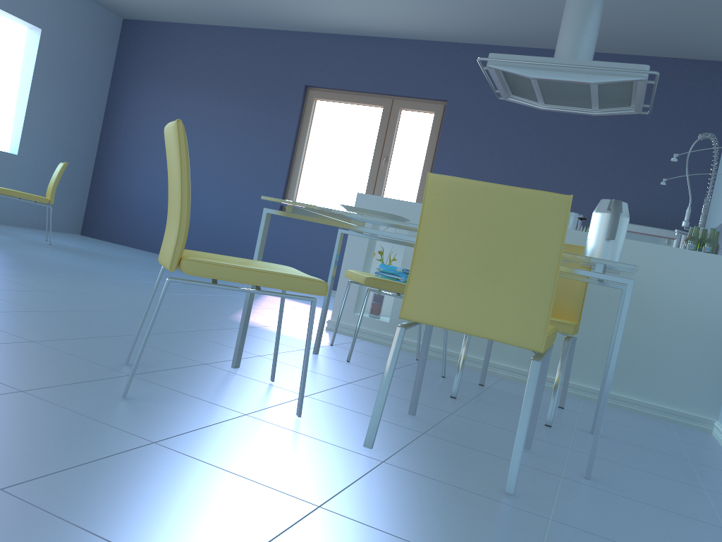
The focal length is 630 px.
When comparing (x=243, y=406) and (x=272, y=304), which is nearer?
(x=243, y=406)

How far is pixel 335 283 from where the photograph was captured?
5.96 m

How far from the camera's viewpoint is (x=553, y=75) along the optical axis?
3189mm

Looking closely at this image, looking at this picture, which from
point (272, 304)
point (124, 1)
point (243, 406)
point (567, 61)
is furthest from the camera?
point (124, 1)

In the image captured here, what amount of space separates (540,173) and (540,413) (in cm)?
326

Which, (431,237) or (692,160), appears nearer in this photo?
(431,237)

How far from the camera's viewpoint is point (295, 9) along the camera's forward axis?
5.67 metres

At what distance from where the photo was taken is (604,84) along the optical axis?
10.5 feet

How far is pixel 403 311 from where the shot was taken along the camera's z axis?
5.18 ft

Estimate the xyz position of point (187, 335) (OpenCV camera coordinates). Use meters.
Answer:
(-0.70, 0.26, 2.53)

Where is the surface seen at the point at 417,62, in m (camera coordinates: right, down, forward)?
(0.52, -1.92, 5.77)

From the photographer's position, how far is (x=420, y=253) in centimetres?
156

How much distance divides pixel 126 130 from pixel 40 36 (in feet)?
4.03

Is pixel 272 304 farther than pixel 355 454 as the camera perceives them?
Yes

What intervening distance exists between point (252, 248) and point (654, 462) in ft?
15.8

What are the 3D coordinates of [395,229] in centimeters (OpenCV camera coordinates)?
(12, -15, 217)

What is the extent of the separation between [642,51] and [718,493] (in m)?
4.14

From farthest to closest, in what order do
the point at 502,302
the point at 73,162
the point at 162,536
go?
the point at 73,162 → the point at 502,302 → the point at 162,536

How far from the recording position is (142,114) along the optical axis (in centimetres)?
691

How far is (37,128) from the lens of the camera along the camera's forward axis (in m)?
6.38

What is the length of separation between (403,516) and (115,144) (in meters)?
6.77

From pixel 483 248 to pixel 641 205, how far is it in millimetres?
4056

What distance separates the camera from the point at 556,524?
1.32 meters
